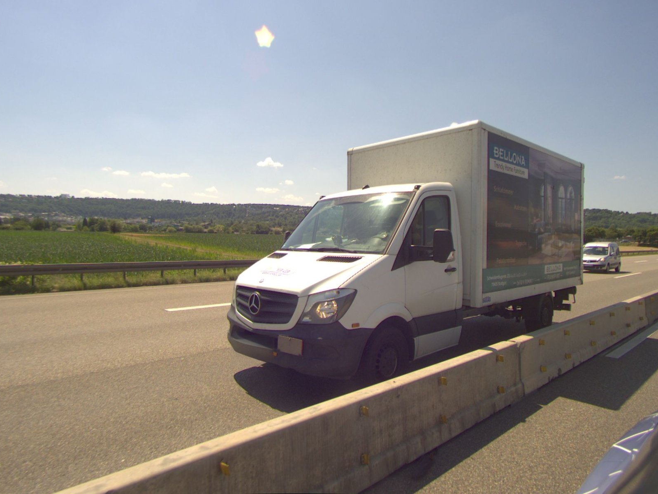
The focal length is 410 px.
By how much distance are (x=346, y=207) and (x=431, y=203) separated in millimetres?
1256

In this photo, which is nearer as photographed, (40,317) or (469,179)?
(469,179)

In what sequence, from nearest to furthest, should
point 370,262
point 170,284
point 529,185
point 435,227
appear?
point 370,262 → point 435,227 → point 529,185 → point 170,284

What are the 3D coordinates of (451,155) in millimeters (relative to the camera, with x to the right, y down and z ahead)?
(1658, -1196, 5689)

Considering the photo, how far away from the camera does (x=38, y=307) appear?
8.66 meters

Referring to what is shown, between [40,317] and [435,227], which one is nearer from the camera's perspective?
[435,227]

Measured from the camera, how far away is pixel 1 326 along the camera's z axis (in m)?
6.74

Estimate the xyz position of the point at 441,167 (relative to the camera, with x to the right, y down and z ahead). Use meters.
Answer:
(1.55, -1.06, 5.80)

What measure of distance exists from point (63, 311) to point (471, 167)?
329 inches

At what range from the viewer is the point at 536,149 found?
6.31 m

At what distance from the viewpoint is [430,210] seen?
475 centimetres

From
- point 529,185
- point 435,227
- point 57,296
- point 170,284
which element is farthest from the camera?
point 170,284

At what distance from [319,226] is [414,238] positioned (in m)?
1.72

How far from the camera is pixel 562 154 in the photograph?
23.4ft

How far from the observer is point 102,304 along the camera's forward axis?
365 inches

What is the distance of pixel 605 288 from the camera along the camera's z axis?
1467 centimetres

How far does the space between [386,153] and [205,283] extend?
971 centimetres

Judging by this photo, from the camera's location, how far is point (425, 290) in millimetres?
4541

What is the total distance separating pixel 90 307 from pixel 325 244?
643 cm

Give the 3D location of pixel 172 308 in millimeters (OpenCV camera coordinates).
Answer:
(-3565, 1342, 9060)

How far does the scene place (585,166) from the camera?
7930 millimetres

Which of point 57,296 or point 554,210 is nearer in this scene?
point 554,210

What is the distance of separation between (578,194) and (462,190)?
3766 mm
